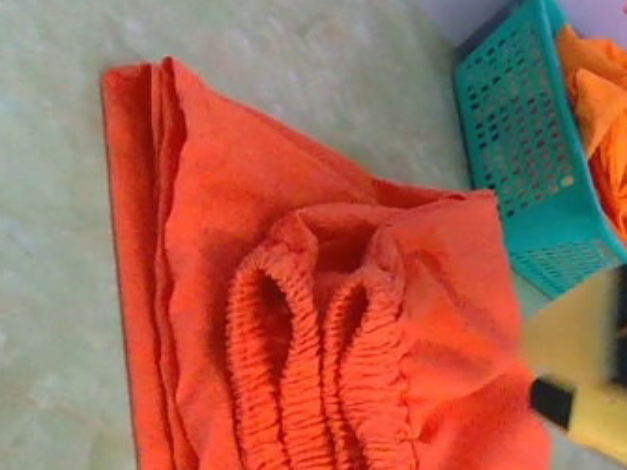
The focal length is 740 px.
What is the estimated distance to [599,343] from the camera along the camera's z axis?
0.684ft

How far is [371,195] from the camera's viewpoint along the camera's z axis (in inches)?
16.65

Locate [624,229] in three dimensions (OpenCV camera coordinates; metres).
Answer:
(0.293, -0.006, 0.666)

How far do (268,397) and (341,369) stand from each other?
3.1 cm

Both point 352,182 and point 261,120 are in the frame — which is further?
point 352,182

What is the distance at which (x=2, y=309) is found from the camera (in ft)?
0.78

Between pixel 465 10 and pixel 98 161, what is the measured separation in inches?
19.07

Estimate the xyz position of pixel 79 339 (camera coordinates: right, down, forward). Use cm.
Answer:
(-7.8, 3.6, 25.6)

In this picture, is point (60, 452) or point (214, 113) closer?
point (60, 452)

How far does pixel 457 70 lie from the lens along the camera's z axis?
67.9 centimetres

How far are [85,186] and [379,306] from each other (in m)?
0.12

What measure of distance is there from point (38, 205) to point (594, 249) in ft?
1.40

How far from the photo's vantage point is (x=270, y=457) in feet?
0.92

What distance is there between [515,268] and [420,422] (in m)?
0.33

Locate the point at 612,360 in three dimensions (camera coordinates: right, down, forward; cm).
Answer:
(8.8, 3.7, 20.5)

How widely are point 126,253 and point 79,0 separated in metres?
0.11

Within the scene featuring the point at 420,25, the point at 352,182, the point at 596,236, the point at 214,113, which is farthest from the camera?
the point at 420,25

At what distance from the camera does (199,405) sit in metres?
0.28

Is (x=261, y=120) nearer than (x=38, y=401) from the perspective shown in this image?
No

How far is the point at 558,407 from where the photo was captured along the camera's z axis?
11.78 inches

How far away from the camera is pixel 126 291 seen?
0.913 ft

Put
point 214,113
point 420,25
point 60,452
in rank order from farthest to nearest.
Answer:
point 420,25 > point 214,113 > point 60,452

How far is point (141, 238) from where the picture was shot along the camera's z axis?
0.29 meters
